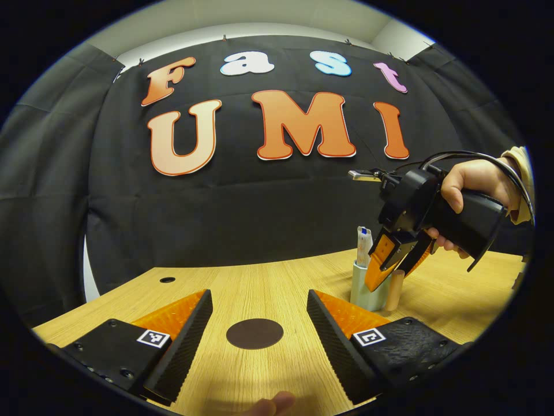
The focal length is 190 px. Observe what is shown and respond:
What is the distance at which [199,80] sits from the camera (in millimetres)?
561

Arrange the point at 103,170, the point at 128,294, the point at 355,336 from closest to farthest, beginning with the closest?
the point at 355,336 < the point at 128,294 < the point at 103,170

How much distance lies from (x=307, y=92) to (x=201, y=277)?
863mm

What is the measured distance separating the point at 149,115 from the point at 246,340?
906mm

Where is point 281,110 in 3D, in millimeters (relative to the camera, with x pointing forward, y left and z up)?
(590, -27, 403)

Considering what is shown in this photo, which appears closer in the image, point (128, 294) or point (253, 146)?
point (128, 294)

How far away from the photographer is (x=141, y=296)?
0.33m

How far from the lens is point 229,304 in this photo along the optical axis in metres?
0.34

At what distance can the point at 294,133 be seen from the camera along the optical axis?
0.60m

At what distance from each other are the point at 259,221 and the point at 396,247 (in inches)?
18.48

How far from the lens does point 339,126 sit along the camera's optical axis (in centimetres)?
62.3

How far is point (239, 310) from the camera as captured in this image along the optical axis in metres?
0.32

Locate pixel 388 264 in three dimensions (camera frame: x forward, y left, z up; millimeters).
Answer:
(222, -164, -90)

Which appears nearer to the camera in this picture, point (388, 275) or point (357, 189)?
point (388, 275)

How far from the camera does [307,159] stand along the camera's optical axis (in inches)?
24.38

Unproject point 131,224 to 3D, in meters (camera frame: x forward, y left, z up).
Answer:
(0.545, 0.552, -0.069)

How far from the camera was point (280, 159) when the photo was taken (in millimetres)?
612

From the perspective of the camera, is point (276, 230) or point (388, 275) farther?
point (276, 230)

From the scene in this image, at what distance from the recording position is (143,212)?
565mm

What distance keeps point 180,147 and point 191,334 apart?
26.22 inches

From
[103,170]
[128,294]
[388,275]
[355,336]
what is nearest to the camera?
[355,336]

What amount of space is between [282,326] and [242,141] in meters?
0.61

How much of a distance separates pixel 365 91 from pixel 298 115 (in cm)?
42.6
